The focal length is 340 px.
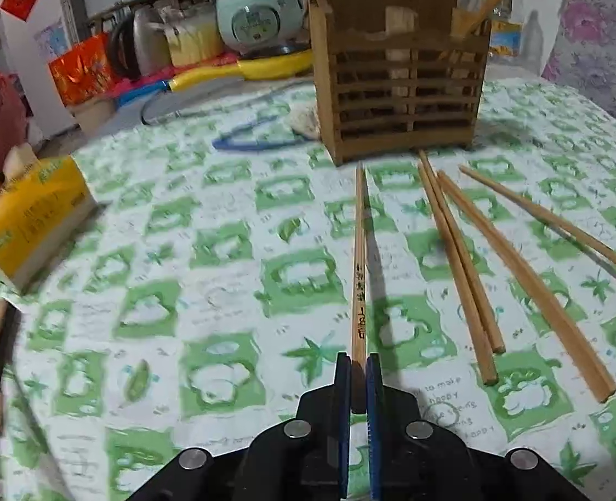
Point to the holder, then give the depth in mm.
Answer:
(401, 92), 254 mm

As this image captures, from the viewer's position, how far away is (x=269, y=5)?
0.649m

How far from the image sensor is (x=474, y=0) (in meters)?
0.637

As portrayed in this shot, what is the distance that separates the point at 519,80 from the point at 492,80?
0.207 feet

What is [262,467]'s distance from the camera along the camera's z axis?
0.062m

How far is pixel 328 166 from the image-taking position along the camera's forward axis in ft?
0.940

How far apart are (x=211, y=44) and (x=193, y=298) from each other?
847 mm

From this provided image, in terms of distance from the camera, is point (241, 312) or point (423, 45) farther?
point (423, 45)

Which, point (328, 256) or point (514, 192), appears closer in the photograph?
point (328, 256)

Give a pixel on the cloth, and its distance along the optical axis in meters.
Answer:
[193, 290], 0.197 meters

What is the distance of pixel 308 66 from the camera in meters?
0.580

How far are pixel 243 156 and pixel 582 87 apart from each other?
75.8 cm

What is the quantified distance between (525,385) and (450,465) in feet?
0.335

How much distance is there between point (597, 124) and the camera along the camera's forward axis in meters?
0.362

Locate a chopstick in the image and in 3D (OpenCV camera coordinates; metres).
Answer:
[358, 268], at (0.027, 0.009, 0.178)

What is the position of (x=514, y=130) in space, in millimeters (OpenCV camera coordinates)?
(233, -147, 321)

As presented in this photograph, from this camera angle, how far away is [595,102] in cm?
49.0

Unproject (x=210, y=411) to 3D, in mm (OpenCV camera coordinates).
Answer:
(-48, 73, 140)

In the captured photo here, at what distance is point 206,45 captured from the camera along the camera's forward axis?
0.763m

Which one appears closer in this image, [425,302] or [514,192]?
[425,302]
